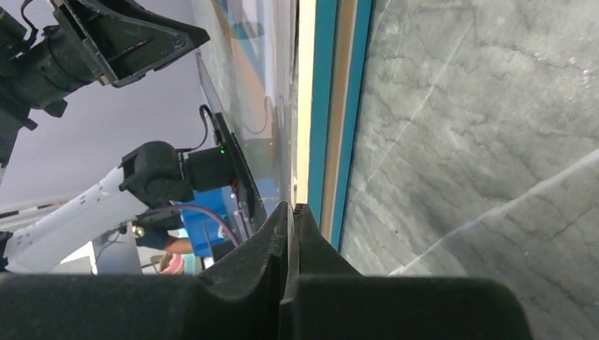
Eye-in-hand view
1. Which of these is closer to the viewer: the spot at pixel (x=131, y=43) or the spot at pixel (x=185, y=164)?
Pretty sure it's the spot at pixel (x=131, y=43).
2. What's nearer the camera in this picture, the spot at pixel (x=538, y=90) or the spot at pixel (x=440, y=170)?
The spot at pixel (x=538, y=90) is the nearer one.
3. Length of the straight line joining the spot at pixel (x=131, y=43) and the spot at pixel (x=440, y=170)? A rough figure will do.
It's about 34 centimetres.
4. For this image, determine the depth of the spot at pixel (x=532, y=305). A rough figure will do.
Roughly 10 centimetres.
5. Check which of the spot at pixel (x=94, y=150) and the spot at pixel (x=46, y=42) is farther from the camera.
The spot at pixel (x=94, y=150) sits farther back.
6. What is the Euclidean distance between the spot at pixel (x=185, y=164) and the spot at pixel (x=94, y=150)? A rough figure will do.
That's roughly 38 centimetres.
7. Give the 3D distance separating the spot at pixel (x=538, y=90) and the spot at pixel (x=532, y=305). A rough figure will do.
Approximately 6 centimetres.
